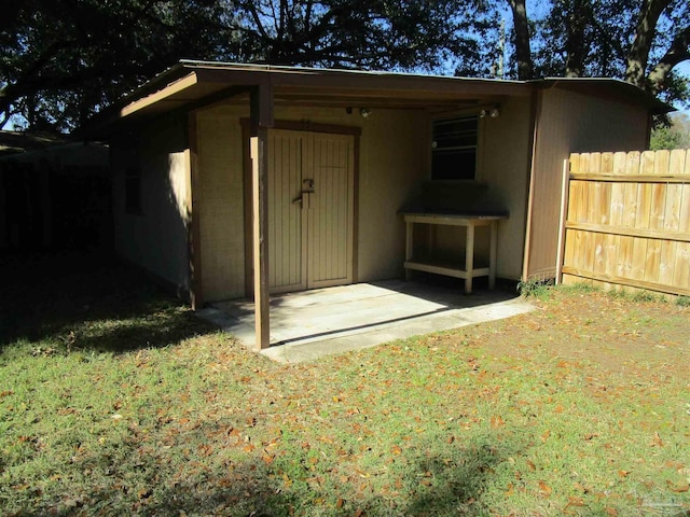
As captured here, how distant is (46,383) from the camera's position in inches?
155

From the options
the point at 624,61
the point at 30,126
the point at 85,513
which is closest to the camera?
the point at 85,513

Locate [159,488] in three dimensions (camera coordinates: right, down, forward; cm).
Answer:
(-92, 113, 269)

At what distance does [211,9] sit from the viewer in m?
12.9

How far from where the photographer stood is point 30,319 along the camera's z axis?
5613mm

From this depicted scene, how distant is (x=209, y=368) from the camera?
4285mm

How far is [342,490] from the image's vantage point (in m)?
2.69

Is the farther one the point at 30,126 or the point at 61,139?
the point at 30,126

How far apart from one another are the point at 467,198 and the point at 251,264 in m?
3.00

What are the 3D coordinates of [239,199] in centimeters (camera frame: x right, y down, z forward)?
(-123, -69, 638)

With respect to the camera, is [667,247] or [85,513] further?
[667,247]

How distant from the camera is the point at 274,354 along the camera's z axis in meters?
4.61

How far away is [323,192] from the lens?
7129 millimetres

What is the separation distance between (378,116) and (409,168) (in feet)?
2.84

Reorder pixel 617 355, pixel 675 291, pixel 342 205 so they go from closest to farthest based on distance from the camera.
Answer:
pixel 617 355 < pixel 675 291 < pixel 342 205

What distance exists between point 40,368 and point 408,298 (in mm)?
4051

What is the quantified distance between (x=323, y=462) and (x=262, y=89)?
2.90 meters

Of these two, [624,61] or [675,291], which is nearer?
[675,291]

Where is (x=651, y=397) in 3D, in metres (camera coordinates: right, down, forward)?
(2.09, 0.95, 3.73)

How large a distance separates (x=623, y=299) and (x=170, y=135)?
225 inches

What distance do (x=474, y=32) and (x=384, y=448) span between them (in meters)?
14.7

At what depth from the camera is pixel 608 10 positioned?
14516mm

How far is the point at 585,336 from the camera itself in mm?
5168
